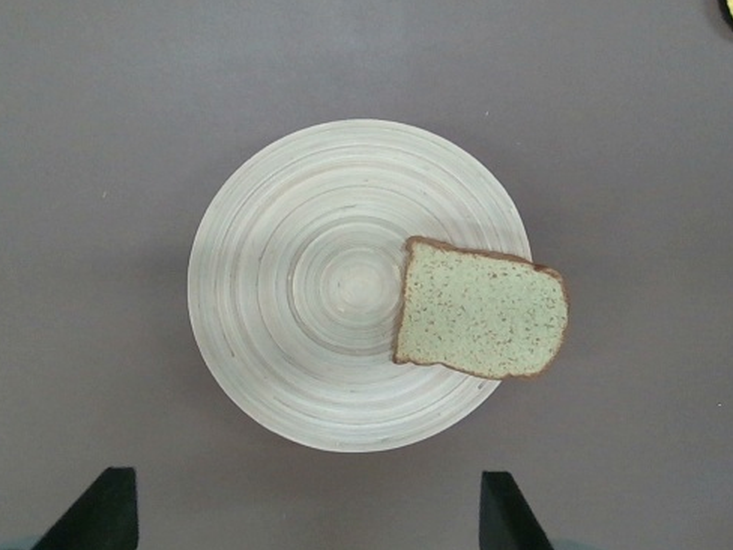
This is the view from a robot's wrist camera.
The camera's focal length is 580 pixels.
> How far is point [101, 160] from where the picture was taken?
19.4 inches.
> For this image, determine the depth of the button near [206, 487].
I can't find the button in this picture.
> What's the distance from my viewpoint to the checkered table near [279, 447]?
I can't tell, because I don't see any checkered table.
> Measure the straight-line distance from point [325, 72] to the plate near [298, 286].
7.4 inches.
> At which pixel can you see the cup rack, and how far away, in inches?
I can't spot any cup rack.
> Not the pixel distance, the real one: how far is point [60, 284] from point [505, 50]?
17.5 inches.
